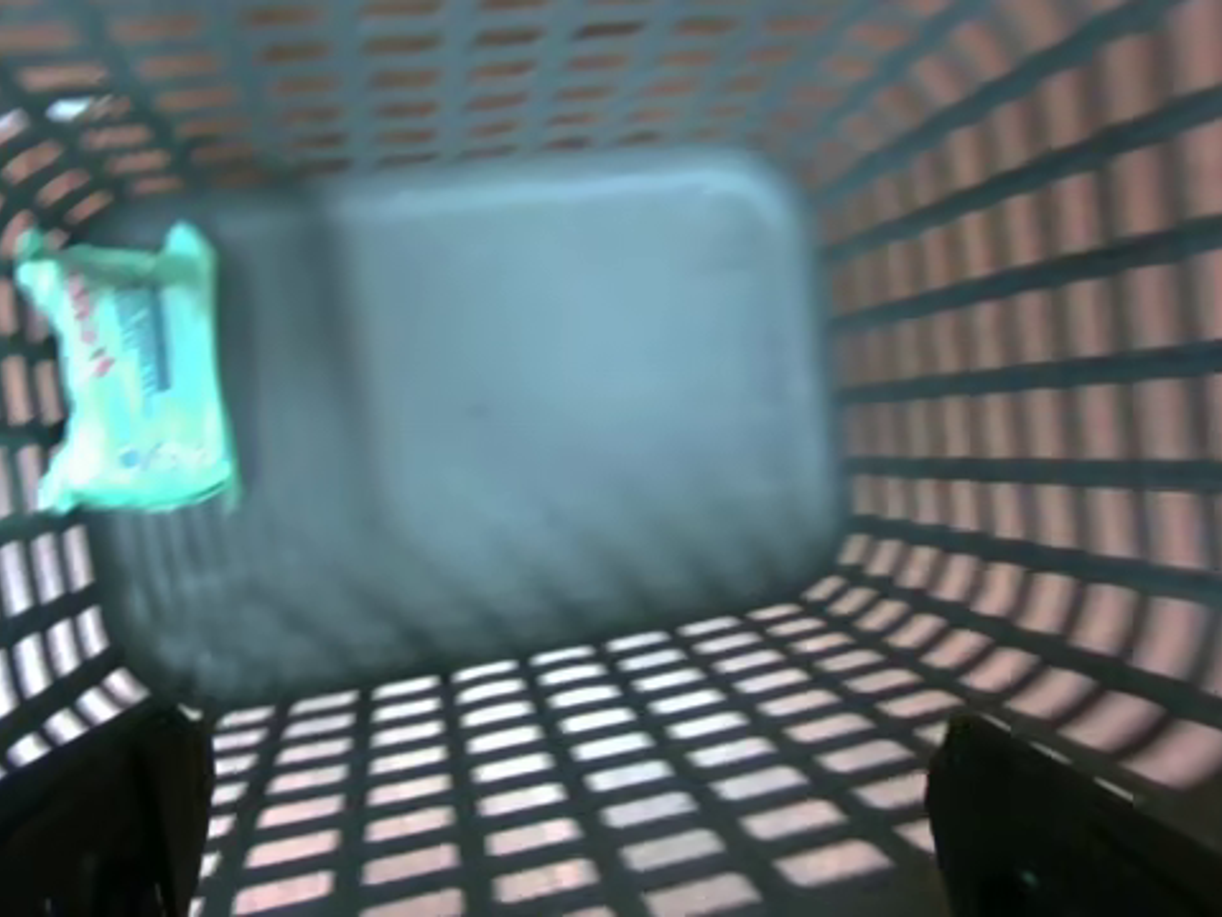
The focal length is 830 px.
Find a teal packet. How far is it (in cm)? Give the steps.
Position in the image: (131, 370)
Edges: (114, 248), (139, 509)
Span in the image = √((139 − 114)² + (509 − 248)²) = 262 px
Actual span ≈ 10.6 cm
Depth = focal length × actual span ÷ span in the image = 830 × 10.6 ÷ 262 = 33.6 cm
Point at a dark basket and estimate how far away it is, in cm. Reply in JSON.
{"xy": [1022, 332], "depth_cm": 29.7}
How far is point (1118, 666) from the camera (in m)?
0.26
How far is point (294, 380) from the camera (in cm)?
37.9
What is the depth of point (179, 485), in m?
0.34
